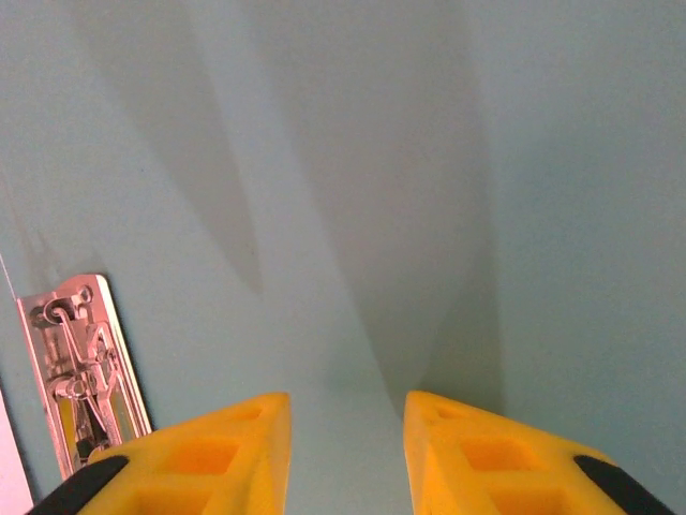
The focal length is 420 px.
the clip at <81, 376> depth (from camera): 5.2 in
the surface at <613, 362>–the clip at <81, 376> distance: 5.7 in
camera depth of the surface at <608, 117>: 2.8 in
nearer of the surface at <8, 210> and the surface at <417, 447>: The surface at <417, 447>
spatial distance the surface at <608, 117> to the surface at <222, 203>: 3.3 in
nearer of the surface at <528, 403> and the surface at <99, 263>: The surface at <528, 403>
